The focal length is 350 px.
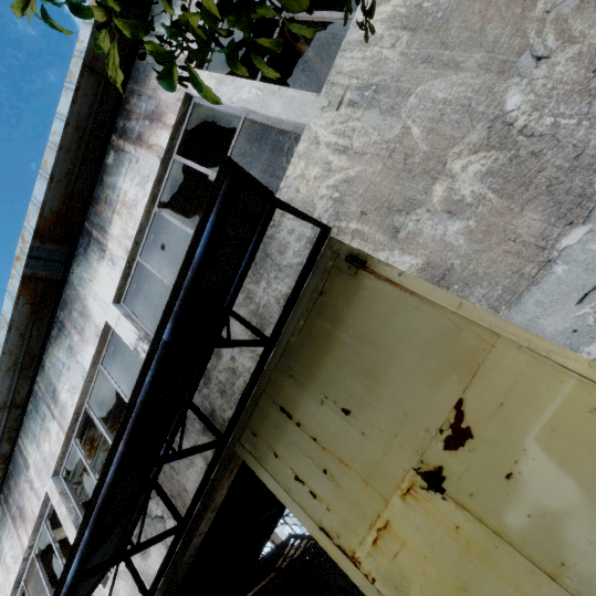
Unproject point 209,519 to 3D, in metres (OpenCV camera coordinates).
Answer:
(-1.25, 3.11, 4.77)

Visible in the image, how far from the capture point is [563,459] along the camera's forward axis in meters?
2.55

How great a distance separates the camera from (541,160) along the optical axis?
2902 millimetres

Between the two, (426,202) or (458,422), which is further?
(426,202)

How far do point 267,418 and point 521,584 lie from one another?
105 inches

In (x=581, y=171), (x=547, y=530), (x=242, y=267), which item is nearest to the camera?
(x=547, y=530)

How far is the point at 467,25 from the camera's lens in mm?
3365

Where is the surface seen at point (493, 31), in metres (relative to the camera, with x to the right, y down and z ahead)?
(1.69, -2.30, 3.23)

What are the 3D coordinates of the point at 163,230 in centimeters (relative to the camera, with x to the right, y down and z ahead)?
(-333, -163, 879)

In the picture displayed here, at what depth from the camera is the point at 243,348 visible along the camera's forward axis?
176 inches

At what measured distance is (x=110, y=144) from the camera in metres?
6.95

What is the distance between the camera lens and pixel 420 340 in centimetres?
322

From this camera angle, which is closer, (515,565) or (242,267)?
(515,565)

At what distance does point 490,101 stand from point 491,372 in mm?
2319

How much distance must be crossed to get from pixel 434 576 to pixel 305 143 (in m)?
4.54

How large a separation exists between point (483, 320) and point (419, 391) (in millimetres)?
831

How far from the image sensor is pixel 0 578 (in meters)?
8.08

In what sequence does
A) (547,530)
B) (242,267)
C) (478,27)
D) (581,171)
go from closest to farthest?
(547,530)
(581,171)
(478,27)
(242,267)

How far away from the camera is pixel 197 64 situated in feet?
18.6

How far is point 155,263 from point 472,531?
8519mm

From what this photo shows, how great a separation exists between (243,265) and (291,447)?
7.40 ft

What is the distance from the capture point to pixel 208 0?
1886 mm

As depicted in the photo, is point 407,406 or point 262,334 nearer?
point 407,406
